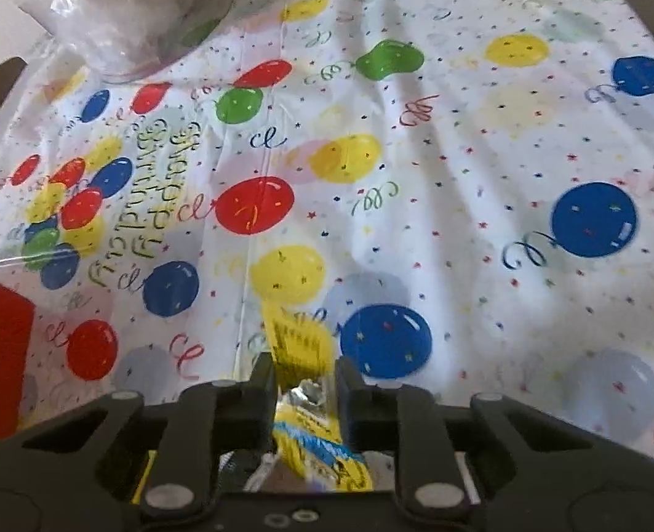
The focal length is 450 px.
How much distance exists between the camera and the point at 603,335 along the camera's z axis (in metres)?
0.187

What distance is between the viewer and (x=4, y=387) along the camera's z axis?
10.61 inches

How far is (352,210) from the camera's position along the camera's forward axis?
261 millimetres

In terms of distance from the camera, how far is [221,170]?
30.7 cm

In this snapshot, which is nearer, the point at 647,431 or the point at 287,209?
the point at 647,431

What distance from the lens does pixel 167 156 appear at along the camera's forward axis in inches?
13.34

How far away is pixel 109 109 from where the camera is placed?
0.405 meters

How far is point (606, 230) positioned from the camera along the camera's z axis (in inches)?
8.15

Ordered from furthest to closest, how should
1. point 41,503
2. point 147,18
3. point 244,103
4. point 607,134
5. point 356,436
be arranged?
point 147,18
point 244,103
point 607,134
point 356,436
point 41,503

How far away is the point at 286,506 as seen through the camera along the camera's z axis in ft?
0.187

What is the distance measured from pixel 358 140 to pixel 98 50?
30.3 cm

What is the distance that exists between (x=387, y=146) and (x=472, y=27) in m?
0.133

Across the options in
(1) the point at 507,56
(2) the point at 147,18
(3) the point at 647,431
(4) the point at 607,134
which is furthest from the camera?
(2) the point at 147,18

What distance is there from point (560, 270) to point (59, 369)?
0.320m

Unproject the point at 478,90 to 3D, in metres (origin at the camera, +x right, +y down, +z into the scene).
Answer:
(0.100, -0.113, 0.272)

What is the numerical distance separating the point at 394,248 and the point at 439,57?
0.509ft

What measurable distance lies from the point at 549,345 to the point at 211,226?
20.9 cm

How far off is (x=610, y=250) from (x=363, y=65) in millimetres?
213

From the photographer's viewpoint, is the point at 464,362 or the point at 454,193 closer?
the point at 464,362

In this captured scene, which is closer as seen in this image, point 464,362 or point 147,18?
point 464,362

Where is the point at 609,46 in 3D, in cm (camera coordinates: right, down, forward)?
(20.5, -15.5, 25.5)

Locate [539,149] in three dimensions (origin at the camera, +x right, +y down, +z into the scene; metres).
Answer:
(0.124, -0.067, 0.240)

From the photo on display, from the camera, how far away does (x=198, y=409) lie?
0.276 feet
